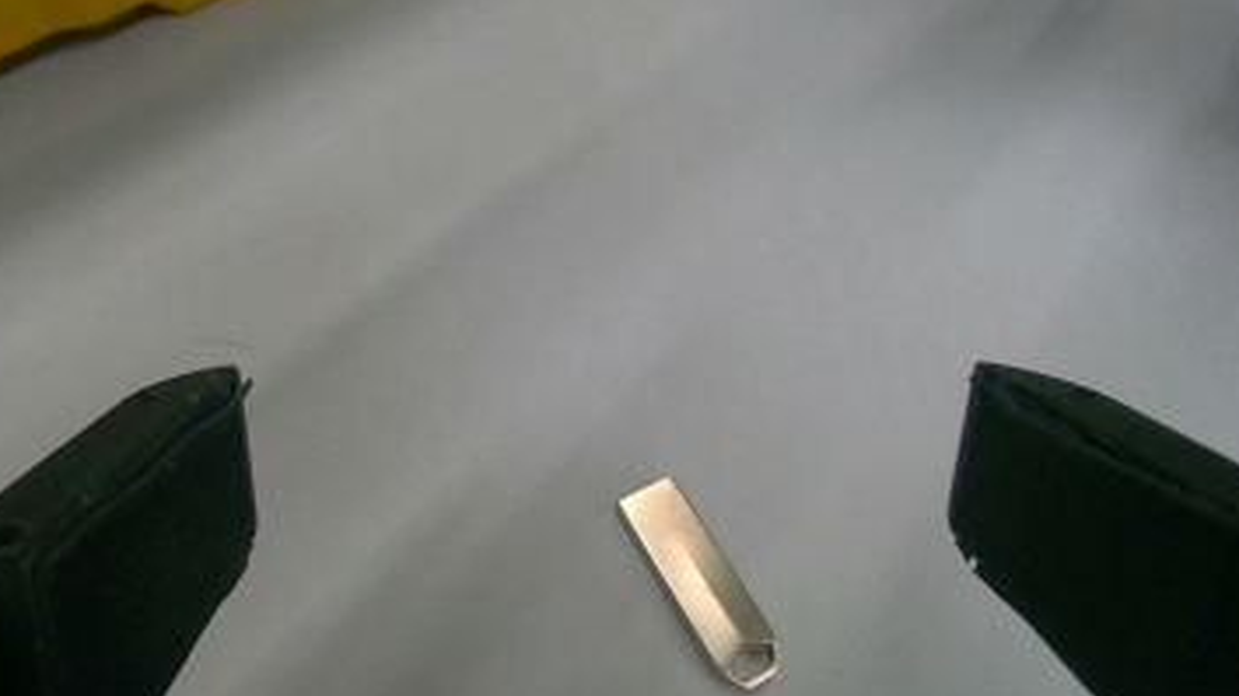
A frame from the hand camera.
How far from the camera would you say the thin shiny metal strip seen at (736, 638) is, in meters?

Roughly 0.129 meters from the viewpoint.

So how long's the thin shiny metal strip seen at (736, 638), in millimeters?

About 39 millimeters, I think.

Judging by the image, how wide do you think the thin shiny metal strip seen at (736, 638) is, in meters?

0.012 meters

